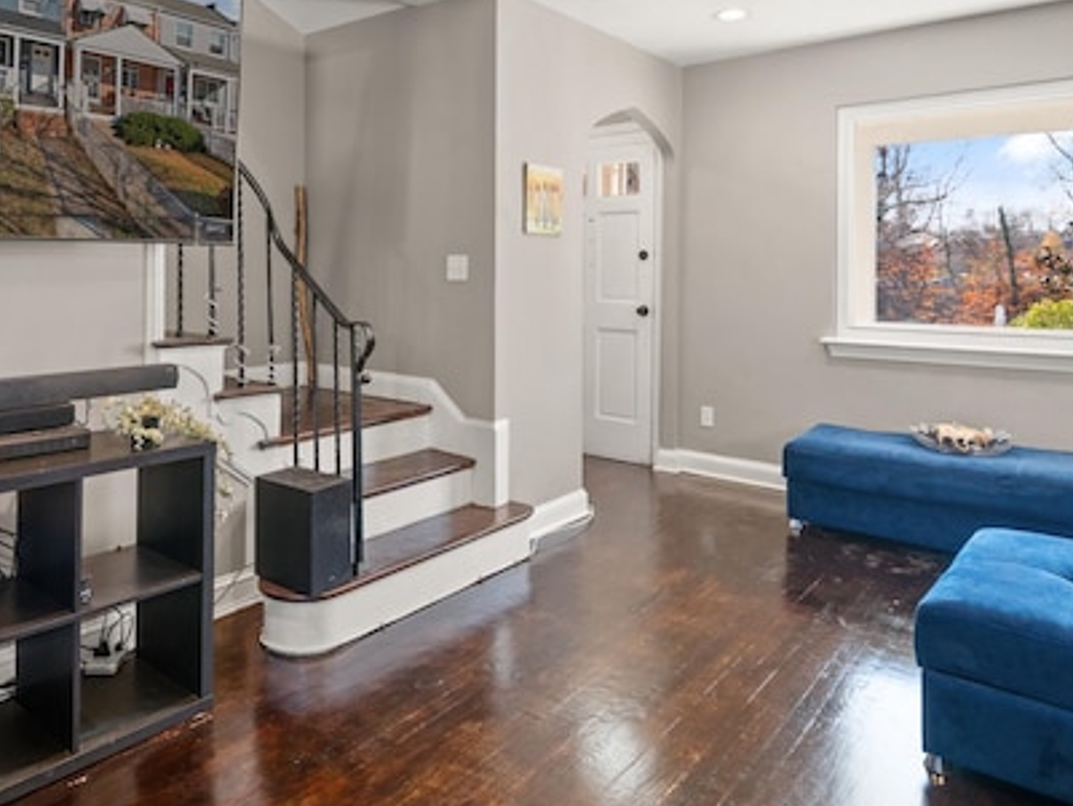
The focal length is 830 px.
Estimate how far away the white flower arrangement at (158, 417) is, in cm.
235.2
